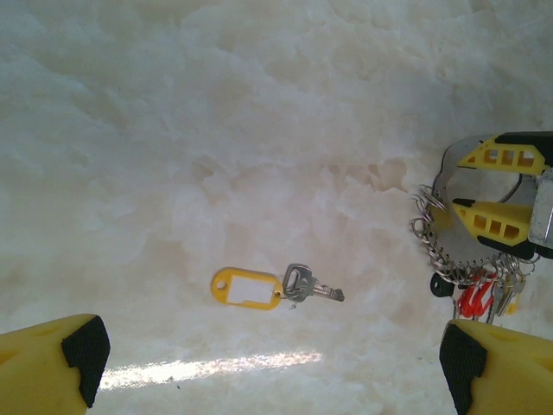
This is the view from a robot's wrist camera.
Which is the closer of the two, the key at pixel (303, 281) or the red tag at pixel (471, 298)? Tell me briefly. The key, by the look of it.
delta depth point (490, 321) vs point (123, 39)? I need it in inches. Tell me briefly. Around 5.4 inches deeper.
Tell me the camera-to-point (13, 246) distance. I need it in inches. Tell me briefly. Looks like 6.6 inches.
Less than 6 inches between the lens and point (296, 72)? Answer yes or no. no
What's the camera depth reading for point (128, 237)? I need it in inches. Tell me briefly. 7.5 inches.
